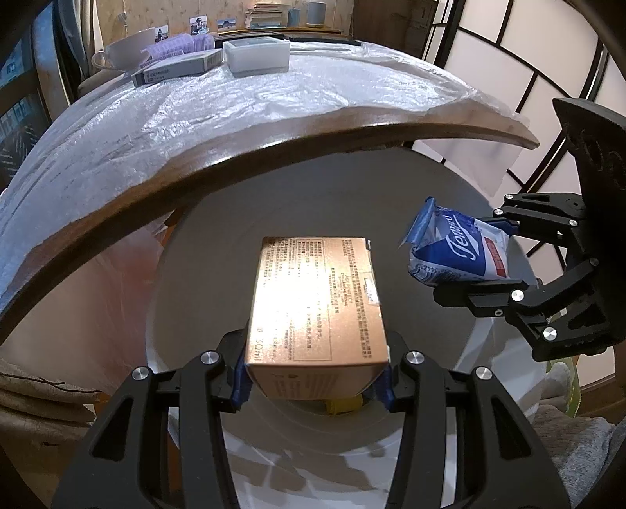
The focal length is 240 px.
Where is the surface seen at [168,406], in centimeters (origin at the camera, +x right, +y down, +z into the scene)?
(-5.0, 5.3, 6.0)

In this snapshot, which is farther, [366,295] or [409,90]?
[409,90]

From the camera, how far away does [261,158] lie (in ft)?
0.297

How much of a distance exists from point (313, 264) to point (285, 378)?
4.2 cm

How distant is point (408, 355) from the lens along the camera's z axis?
0.251 feet

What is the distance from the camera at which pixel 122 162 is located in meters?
0.080

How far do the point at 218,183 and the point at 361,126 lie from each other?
7.4 centimetres

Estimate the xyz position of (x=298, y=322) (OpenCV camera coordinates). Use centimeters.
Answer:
(-0.4, 2.1, 7.4)

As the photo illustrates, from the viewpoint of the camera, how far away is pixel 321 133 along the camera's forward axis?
9.8 centimetres

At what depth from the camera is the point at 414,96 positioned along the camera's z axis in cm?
15.1

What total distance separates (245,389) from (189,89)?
19.0 cm

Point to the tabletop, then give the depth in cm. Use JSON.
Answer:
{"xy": [274, 97], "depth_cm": 11.8}

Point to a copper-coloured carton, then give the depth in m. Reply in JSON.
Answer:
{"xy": [317, 302], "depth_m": 0.079}

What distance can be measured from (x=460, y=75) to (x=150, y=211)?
132.7 cm

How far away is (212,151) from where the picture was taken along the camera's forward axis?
0.085 m

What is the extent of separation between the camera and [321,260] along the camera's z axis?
92mm

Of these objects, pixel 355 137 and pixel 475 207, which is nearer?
pixel 355 137

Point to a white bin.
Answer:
(219, 219)

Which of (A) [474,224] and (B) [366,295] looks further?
(A) [474,224]

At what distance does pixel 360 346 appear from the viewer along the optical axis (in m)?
0.069
